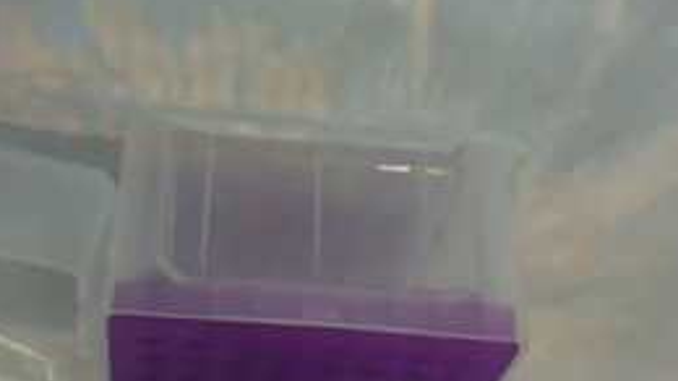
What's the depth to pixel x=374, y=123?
24.0 cm

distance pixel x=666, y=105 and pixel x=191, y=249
9.7 cm

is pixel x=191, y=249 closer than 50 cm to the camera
yes

